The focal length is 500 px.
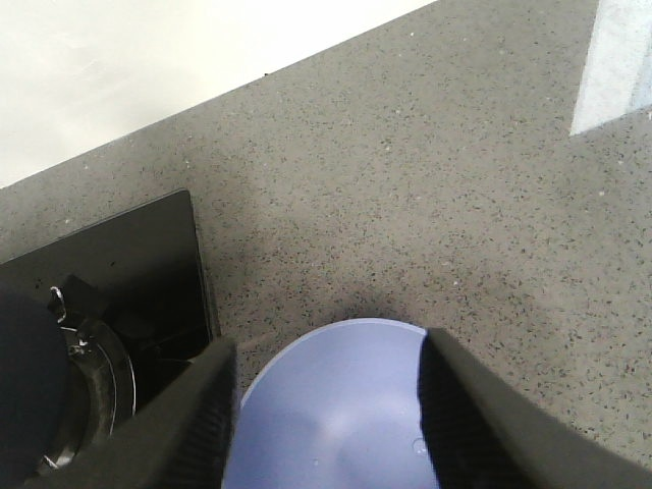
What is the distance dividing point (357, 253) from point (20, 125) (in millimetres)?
348

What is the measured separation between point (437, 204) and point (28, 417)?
0.304m

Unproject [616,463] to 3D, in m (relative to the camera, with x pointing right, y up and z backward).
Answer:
(0.037, -0.029, -0.065)

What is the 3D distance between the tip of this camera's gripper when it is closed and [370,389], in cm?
21.4

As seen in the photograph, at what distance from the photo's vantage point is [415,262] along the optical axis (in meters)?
0.371

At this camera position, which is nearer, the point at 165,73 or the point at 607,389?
the point at 607,389

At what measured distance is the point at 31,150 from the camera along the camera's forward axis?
1.651 feet

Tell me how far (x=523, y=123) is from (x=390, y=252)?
0.154m

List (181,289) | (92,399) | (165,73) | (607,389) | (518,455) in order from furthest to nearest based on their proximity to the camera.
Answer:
1. (165,73)
2. (181,289)
3. (92,399)
4. (607,389)
5. (518,455)

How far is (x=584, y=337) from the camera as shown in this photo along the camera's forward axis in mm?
316

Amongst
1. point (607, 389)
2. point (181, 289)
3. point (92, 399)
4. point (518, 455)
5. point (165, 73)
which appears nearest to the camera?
point (518, 455)

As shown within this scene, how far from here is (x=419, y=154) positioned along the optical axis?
42.0 centimetres

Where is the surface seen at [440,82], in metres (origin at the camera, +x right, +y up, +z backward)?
(0.100, 0.138, -0.454)

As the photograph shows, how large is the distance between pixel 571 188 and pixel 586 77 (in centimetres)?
11.2

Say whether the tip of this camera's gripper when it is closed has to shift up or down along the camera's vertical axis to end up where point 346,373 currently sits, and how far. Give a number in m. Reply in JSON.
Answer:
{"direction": "down", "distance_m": 0.058}

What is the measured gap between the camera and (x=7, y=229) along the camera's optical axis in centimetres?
50.2

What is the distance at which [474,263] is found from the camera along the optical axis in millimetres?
359

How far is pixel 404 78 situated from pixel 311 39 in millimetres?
119

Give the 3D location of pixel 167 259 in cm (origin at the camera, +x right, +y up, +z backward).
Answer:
(-13.9, -2.2, -42.7)

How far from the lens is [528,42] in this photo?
452 mm

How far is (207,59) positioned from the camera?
0.494m

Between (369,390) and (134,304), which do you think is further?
(134,304)

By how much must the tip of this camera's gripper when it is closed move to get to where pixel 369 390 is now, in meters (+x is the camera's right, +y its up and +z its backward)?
(0.024, -0.068, -0.202)

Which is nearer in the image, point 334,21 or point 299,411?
point 299,411

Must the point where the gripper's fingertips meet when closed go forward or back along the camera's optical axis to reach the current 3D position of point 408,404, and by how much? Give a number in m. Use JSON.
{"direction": "forward", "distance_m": 0.194}

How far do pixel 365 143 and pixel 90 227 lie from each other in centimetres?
26.6

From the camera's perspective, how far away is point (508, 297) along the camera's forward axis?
1.119 ft
